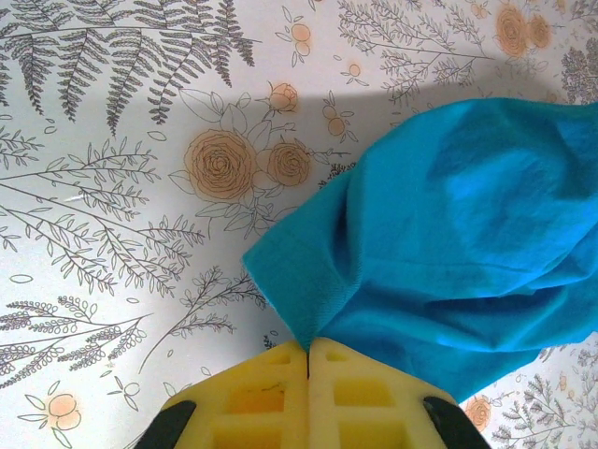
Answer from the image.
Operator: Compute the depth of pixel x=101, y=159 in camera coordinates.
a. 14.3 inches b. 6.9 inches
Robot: b. 6.9 inches
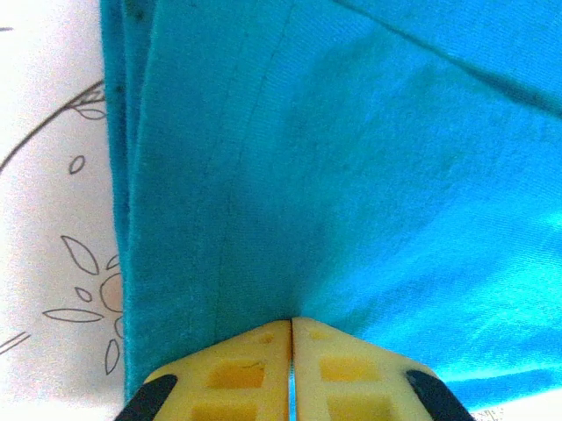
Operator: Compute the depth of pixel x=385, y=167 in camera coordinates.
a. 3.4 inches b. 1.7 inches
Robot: a. 3.4 inches
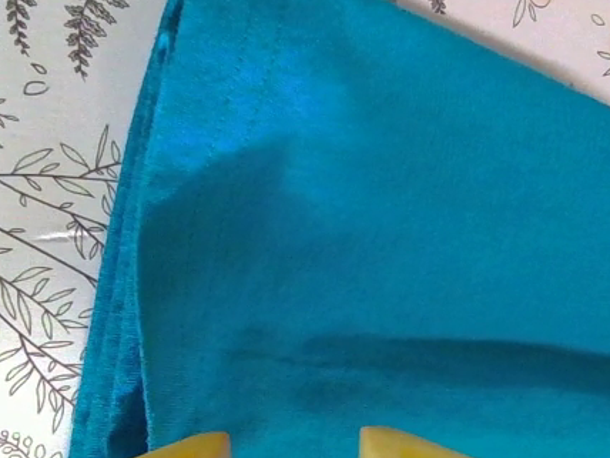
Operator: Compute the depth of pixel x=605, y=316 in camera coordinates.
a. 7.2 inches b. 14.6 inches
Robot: a. 7.2 inches
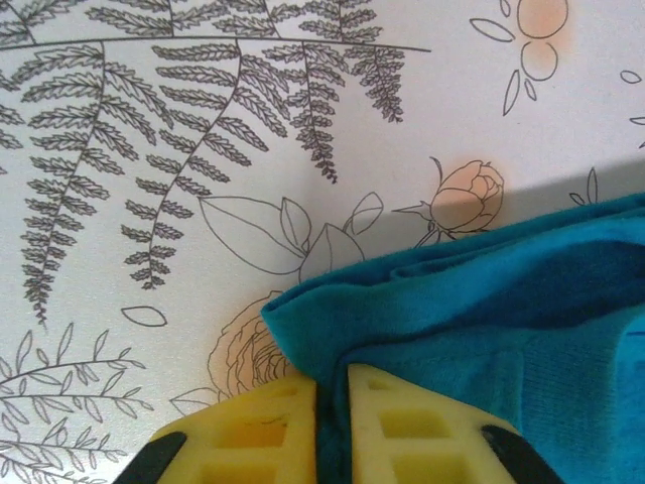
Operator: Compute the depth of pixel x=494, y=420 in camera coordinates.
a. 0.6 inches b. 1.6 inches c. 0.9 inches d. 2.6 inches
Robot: d. 2.6 inches
